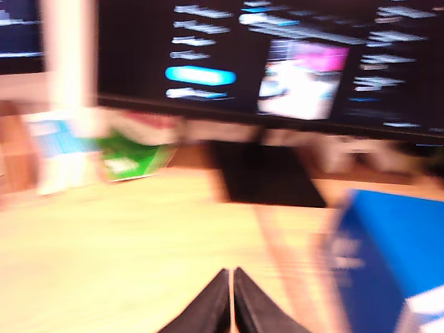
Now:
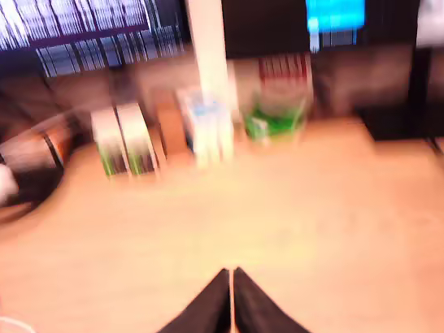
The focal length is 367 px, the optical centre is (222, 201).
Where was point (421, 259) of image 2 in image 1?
hidden
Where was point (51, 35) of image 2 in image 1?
out of view
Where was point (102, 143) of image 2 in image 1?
out of view
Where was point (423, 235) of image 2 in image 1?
hidden
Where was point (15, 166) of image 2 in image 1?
out of view
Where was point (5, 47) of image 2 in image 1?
out of view
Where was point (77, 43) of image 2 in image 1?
out of view
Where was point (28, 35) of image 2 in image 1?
out of view
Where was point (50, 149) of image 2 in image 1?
out of view
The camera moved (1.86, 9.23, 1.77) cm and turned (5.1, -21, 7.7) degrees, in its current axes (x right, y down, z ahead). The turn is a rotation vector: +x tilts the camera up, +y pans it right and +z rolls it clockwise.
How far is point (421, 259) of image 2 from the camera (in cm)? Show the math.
Same point in image 1: hidden, so can't triangulate
Depth: about 30.4 cm
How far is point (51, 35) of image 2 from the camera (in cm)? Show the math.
Same point in image 1: out of view, so can't triangulate
Depth: about 44.6 cm
